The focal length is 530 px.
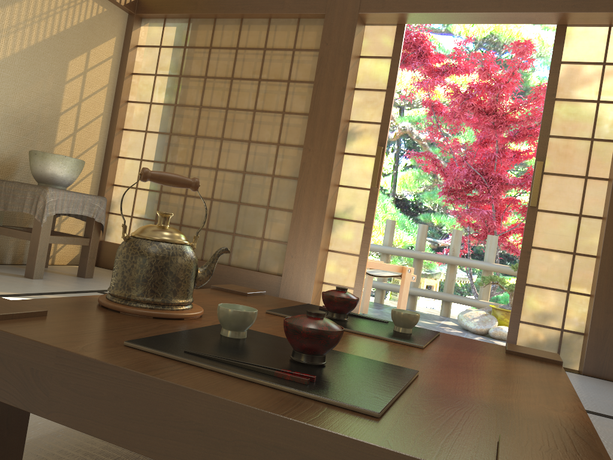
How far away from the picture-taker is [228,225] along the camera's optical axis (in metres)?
4.25

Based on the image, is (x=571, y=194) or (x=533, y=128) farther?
(x=533, y=128)

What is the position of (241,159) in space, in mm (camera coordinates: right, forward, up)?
(-520, 4251, 568)

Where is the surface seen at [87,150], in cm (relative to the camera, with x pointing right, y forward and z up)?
(-184, 445, 67)

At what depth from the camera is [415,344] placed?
120 centimetres

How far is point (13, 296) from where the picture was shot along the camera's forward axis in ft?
8.96

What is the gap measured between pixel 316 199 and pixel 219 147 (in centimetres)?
99

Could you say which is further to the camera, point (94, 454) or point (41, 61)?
point (41, 61)

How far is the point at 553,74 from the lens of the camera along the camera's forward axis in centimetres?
355

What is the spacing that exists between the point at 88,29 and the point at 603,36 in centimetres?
380

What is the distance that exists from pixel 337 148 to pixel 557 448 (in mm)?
3363

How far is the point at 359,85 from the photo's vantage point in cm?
405

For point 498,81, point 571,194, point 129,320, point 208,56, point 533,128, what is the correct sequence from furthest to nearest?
point 533,128 > point 498,81 > point 208,56 > point 571,194 > point 129,320

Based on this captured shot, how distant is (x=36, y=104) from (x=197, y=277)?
136 inches

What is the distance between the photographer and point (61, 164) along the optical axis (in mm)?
3551

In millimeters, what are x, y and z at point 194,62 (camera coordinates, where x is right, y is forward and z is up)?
(-942, 4478, 1411)

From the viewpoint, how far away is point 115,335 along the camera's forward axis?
0.86 metres

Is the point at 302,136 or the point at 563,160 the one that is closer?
the point at 563,160

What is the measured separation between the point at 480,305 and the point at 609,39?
10.7 feet

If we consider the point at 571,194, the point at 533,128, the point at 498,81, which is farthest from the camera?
the point at 533,128

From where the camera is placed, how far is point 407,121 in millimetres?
9886

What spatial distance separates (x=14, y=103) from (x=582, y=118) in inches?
153

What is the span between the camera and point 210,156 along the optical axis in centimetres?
436
